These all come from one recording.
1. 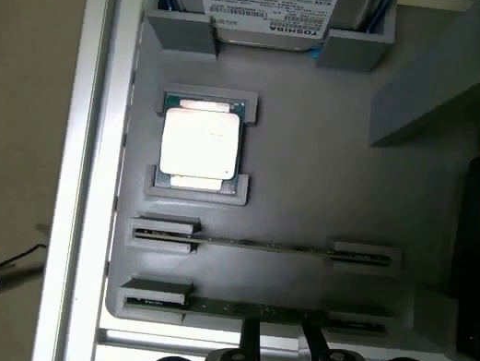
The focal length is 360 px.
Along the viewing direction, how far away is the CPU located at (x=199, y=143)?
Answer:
20.2 cm.
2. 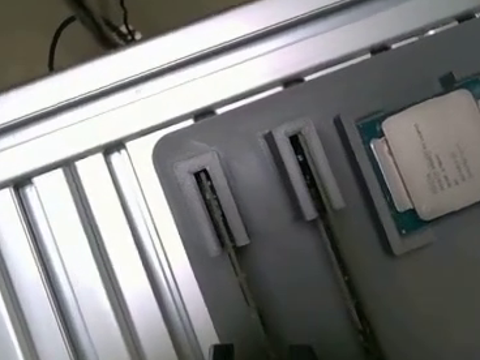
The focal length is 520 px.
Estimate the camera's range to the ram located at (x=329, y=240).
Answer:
20.2 cm.
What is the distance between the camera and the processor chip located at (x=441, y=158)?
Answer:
19.4 cm.
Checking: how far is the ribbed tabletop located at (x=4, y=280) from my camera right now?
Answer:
20.8 cm.
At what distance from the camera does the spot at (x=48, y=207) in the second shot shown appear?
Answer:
21.0 cm.
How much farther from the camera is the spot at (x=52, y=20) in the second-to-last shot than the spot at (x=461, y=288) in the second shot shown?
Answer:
93.8 cm.
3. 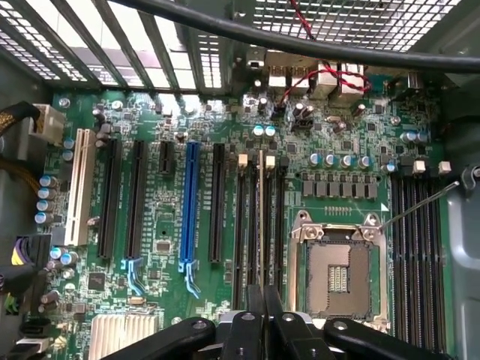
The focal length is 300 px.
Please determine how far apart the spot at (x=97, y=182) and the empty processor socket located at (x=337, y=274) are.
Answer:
19.9 cm.
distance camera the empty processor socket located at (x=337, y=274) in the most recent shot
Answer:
22.7 cm.
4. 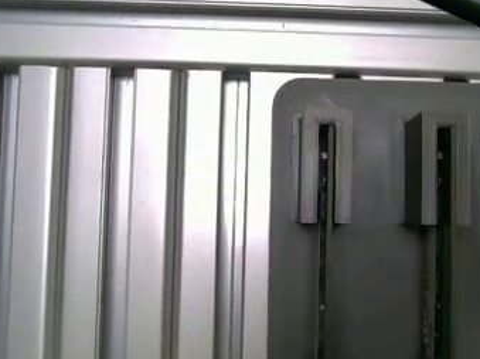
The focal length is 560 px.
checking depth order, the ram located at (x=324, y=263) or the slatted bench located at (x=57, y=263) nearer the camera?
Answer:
The ram.
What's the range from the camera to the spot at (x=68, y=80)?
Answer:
20.7 cm.
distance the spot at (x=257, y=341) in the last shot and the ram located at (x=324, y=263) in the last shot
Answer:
4.3 cm.
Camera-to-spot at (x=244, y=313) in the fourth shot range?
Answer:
19.4 cm.
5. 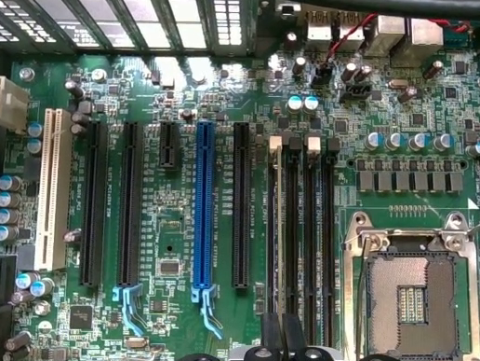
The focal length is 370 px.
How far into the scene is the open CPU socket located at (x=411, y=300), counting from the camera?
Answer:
19.9 cm.
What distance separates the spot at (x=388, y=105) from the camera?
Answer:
21.4 cm.
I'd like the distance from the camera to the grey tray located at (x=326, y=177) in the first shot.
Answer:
21.2 cm.
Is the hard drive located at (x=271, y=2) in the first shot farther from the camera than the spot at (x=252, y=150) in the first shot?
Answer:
No.
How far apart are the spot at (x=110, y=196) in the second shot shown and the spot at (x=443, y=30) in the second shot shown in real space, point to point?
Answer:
15.3 cm.
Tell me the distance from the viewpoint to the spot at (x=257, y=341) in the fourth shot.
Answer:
19.3 cm.
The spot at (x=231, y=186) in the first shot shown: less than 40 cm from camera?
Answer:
Yes.
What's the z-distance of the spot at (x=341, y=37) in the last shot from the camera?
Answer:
20.6 cm.
